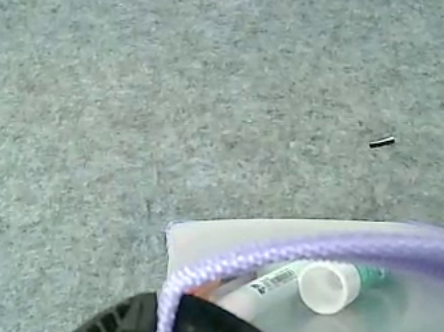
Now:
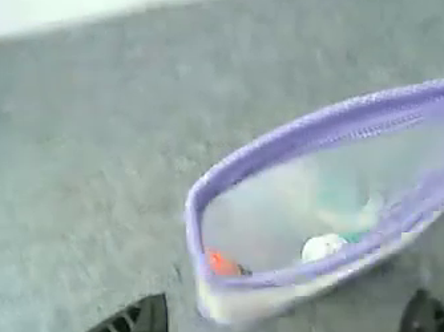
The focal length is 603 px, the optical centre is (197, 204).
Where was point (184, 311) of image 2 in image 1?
[147, 254]
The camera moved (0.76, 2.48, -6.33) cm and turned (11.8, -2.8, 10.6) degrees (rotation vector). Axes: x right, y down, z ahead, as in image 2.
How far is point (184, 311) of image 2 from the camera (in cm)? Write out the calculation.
In image 1: (147, 254)
Lens distortion: small
Corrected for the turn = (147, 254) rotated by (-11.8, 2.8, -10.6) degrees = (197, 388)
Parallax in y = 388 - 311 = 77 px
Pixels from centre = 388 - 204 = 184 px
Depth = (focal length · move down - pixels from centre · move ahead) / parallax = (603 · 2.48 - 184 · (-6.33)) / 77 = (1495.44 - (-1164.72)) / 77 = 2660.16 / 77 = 34.5 cm
